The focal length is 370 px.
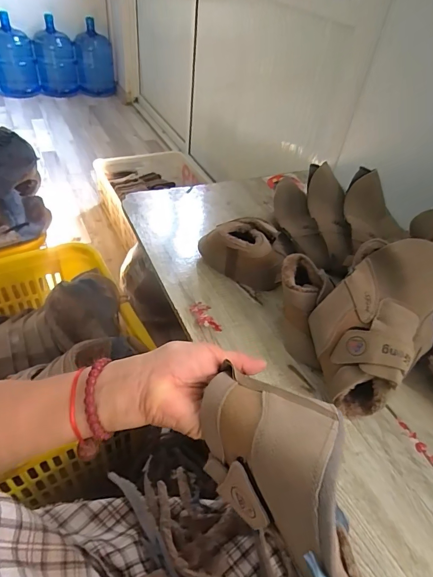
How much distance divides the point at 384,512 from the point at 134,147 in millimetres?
2584

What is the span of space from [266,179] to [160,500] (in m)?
0.823

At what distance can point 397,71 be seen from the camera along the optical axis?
3.052 ft

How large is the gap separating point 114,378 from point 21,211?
2.939ft

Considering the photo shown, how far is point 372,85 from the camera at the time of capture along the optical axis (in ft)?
3.244

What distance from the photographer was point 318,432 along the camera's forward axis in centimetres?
26.3

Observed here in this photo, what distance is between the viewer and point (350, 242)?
70.2cm

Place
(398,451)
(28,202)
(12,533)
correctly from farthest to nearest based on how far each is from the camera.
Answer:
(28,202)
(398,451)
(12,533)

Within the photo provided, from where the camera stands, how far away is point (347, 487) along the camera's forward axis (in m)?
0.453

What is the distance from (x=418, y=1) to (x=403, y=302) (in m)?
0.743

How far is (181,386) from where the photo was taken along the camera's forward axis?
311mm

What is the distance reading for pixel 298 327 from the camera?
564 millimetres

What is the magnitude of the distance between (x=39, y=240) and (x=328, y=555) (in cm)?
94.2

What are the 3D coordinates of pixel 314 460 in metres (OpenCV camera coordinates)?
(0.064, 0.111, 0.238)

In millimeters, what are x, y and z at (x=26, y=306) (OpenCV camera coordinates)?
(-495, 47, 1000)

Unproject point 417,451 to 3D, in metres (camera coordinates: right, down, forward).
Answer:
(0.276, 0.223, 0.500)

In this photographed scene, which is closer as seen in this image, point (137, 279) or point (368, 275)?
point (368, 275)

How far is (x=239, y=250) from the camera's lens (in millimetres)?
620

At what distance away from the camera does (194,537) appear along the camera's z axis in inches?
16.13

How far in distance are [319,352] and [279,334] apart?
5.11 inches

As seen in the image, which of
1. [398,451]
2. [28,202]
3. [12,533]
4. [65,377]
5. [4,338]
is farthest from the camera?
[28,202]

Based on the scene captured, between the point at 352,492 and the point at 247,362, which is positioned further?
the point at 352,492
